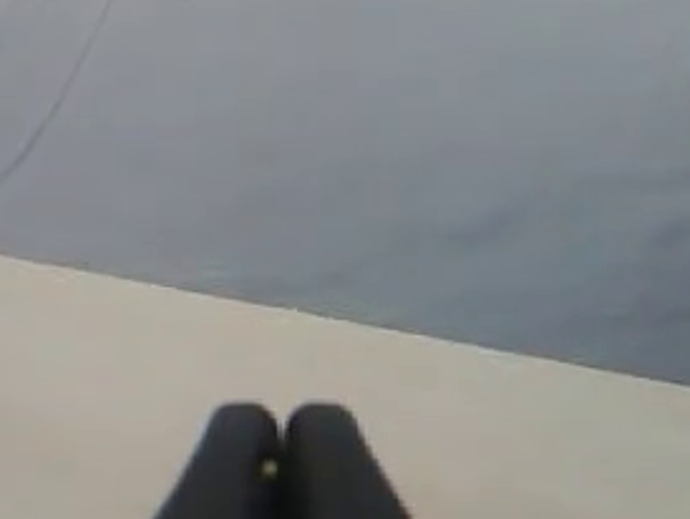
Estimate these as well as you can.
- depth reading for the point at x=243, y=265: 85.3 centimeters
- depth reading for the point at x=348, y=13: 80.4 centimeters
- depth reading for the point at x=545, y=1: 82.6 centimeters
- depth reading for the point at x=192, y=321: 66.9 centimeters
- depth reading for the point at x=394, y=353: 70.2 centimeters
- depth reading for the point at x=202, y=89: 80.3 centimeters
